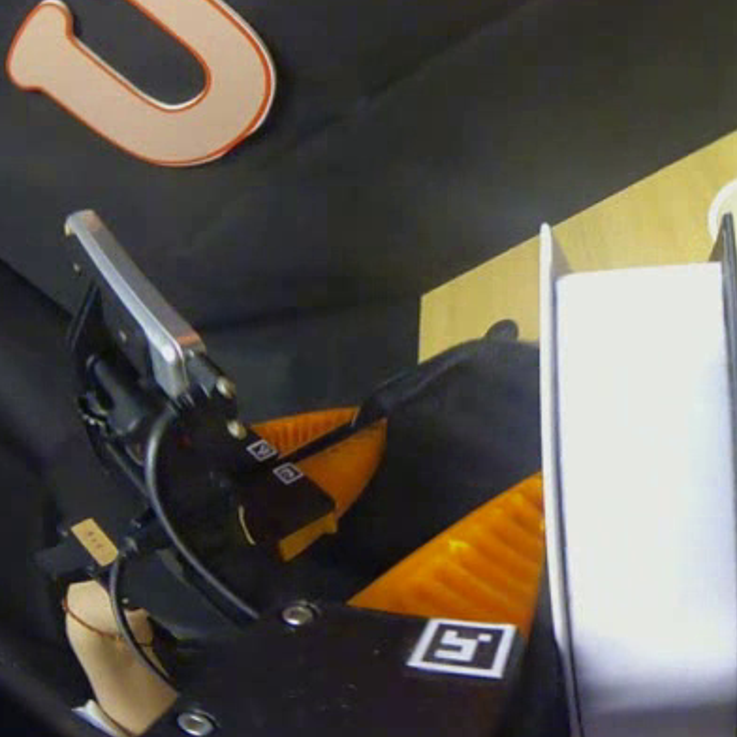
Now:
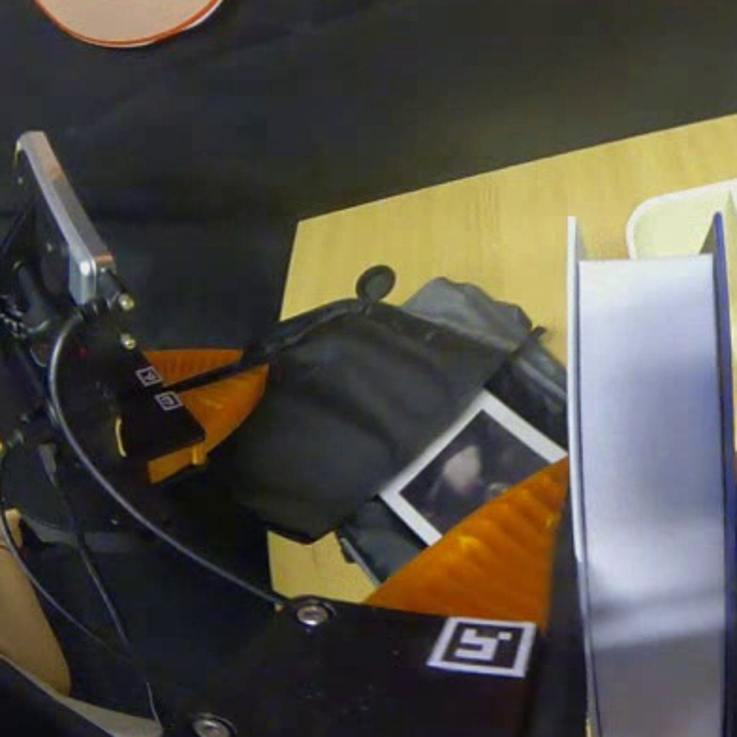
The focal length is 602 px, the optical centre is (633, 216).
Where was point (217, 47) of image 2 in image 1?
[286, 142]
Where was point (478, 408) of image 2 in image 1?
hidden
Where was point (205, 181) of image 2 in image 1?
[320, 269]
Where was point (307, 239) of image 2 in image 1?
[431, 313]
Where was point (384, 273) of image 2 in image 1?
[508, 326]
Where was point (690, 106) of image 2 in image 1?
out of view
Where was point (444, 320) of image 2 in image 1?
hidden
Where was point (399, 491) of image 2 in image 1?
hidden
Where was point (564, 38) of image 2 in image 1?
[615, 52]
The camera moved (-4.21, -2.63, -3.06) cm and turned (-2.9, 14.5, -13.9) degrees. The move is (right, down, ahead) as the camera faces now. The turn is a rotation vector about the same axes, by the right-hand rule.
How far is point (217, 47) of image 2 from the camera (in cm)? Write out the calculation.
In image 1: (286, 142)
Lens distortion: too large to triangulate
Depth ≈ 47.6 cm
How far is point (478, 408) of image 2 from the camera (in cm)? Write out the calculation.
In image 1: hidden, so can't triangulate
Depth ≈ 50.5 cm
